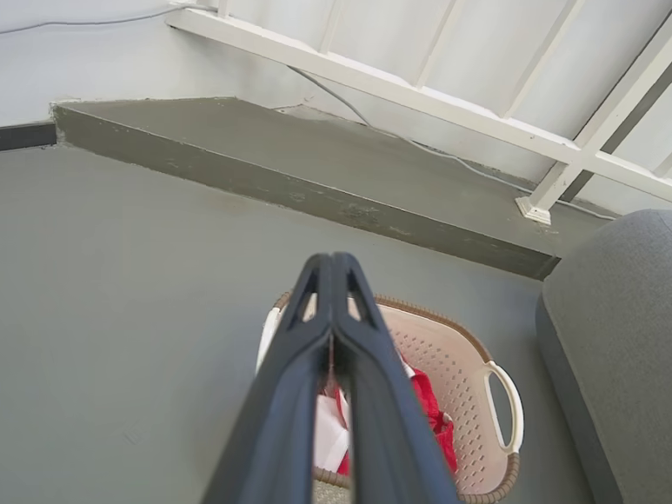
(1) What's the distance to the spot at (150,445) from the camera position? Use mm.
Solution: 453 mm
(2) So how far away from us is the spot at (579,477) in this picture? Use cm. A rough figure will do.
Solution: 61 cm
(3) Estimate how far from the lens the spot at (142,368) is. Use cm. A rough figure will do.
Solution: 51 cm
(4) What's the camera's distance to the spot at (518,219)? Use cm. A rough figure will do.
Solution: 96 cm
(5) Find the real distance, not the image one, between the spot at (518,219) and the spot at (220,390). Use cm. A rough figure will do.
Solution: 75 cm
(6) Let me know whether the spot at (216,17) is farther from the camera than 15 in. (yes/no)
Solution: Yes
